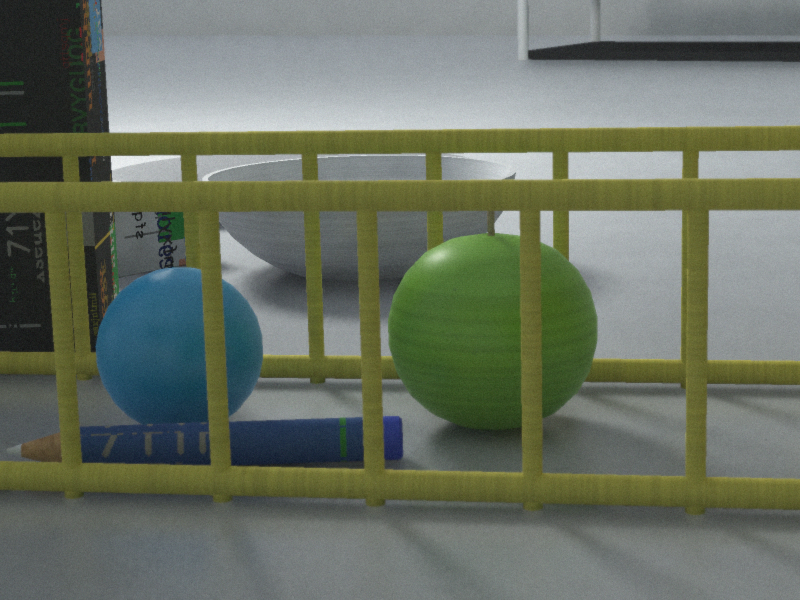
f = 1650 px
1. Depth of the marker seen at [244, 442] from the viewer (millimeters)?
522 mm
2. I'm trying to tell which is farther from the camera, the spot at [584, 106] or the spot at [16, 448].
the spot at [584, 106]
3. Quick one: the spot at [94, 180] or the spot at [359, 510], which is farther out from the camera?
the spot at [94, 180]
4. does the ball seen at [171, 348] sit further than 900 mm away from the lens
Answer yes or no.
no
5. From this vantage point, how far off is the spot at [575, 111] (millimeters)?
1703 mm
